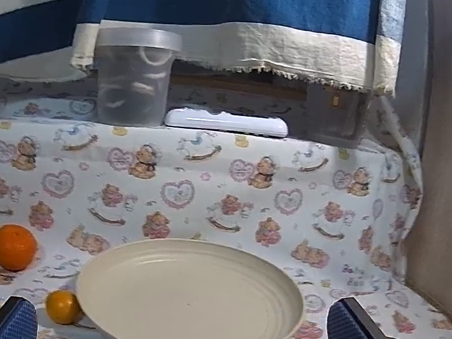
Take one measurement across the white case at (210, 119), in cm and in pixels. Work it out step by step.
True size ≈ 14.2 cm
Edge pixels: (165, 115), (288, 128)
Apparent size = √((288 - 165)² + (128 - 115)²) = 124 px
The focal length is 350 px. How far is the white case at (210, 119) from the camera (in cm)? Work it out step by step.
Distance from the camera = focal length × true size / apparent size = 350 × 14.2 / 124 = 40.1 cm
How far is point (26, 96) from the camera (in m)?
0.45
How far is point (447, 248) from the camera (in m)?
0.34
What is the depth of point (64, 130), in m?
0.36
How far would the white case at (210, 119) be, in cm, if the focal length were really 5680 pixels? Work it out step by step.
Distance from the camera = focal length × true size / apparent size = 5680 × 14.2 / 124 = 650.5 cm
